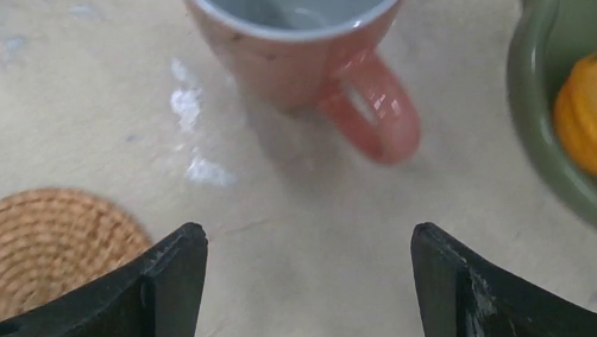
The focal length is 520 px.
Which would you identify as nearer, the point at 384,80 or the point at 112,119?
the point at 384,80

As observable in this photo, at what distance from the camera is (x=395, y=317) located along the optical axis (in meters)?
0.23

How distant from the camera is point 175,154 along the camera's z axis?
9.78 inches

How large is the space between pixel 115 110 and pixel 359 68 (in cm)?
13.5

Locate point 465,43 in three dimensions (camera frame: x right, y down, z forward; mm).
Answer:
(86, -64, 264)

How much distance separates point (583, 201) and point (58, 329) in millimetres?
232

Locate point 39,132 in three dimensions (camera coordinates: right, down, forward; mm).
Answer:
(-123, -17, 250)

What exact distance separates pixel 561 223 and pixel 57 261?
0.23 meters

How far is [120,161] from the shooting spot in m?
0.25

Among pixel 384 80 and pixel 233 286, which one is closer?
pixel 384 80

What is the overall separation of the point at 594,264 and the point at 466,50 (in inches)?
4.79

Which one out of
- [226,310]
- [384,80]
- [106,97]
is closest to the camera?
[384,80]

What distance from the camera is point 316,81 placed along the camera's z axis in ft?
0.59

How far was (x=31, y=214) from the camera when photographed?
0.777 feet

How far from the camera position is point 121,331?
0.09 meters

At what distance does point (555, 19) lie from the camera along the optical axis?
0.26 meters

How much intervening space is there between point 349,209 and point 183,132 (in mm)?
87

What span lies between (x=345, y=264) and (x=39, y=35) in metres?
0.19

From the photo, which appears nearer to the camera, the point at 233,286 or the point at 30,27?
the point at 233,286

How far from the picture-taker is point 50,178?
0.24 meters

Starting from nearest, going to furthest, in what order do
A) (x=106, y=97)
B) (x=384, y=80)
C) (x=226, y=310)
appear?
(x=384, y=80)
(x=226, y=310)
(x=106, y=97)

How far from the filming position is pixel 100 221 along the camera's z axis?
0.775 feet

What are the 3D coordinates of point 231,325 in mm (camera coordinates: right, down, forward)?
(-30, 71, 231)
